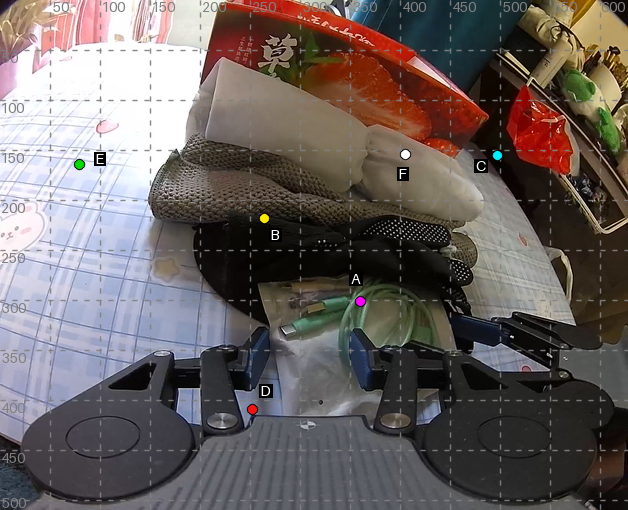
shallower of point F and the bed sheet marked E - The bed sheet marked E
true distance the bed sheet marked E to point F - 28.6 cm
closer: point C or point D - Point D
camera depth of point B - 15.9 cm
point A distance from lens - 18.4 cm
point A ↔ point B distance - 7.9 cm
